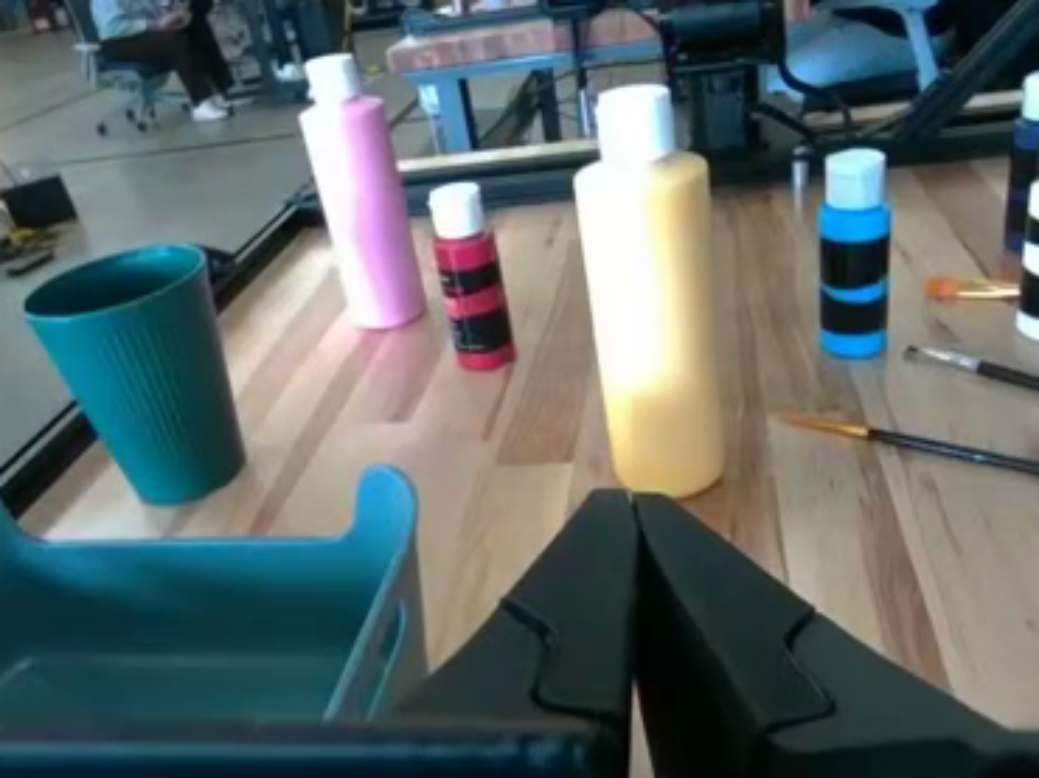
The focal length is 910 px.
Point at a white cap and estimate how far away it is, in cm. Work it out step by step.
Location: (633, 105)
Edges: (631, 85), (639, 160)
Apparent size = sqrt((639 - 631)^2 + (160 - 85)^2) = 75 px
True size ≈ 2.6 cm
Distance = focal length * true size / apparent size = 910 * 2.6 / 75 = 31.5 cm
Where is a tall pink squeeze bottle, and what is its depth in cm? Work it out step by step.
Location: (346, 116)
Edges: (328, 57), (391, 328)
Apparent size = sqrt((391 - 328)^2 + (328 - 57)^2) = 278 px
True size ≈ 16.4 cm
Distance = focal length * true size / apparent size = 910 * 16.4 / 278 = 53.7 cm
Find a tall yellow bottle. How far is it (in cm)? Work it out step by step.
Location: (644, 186)
Edges: (589, 298), (712, 285)
Apparent size = sqrt((712 - 589)^2 + (298 - 285)^2) = 124 px
True size ≈ 4.7 cm
Distance = focal length * true size / apparent size = 910 * 4.7 / 124 = 34.5 cm
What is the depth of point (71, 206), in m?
4.469
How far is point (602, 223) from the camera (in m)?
0.334
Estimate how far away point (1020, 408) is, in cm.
40.3
